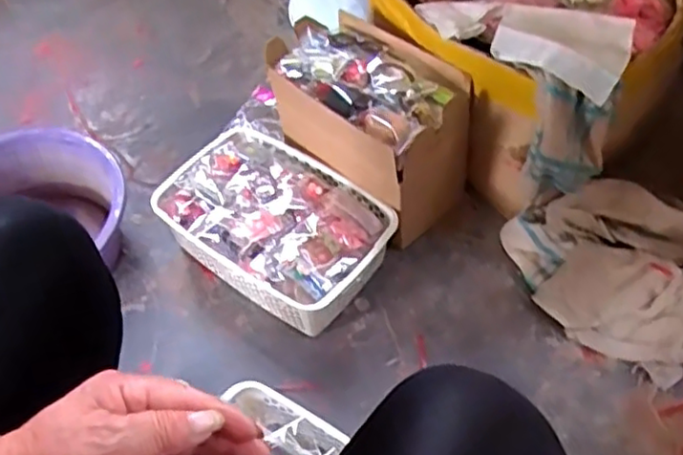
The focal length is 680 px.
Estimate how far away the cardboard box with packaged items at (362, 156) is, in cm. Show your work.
Edge pixels: (273, 37), (447, 212)
Real span ≈ 33.5 cm
Span in the image = sqrt((447 - 273)^2 + (212 - 37)^2) = 247 px
Depth = focal length * real span / span in the image = 680 * 33.5 / 247 = 92.2 cm
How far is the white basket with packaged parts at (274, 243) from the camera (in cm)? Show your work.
Edge pixels: (182, 164), (365, 285)
Real span ≈ 29.8 cm
Span in the image = sqrt((365 - 182)^2 + (285 - 164)^2) = 219 px
Depth = focal length * real span / span in the image = 680 * 29.8 / 219 = 92.5 cm
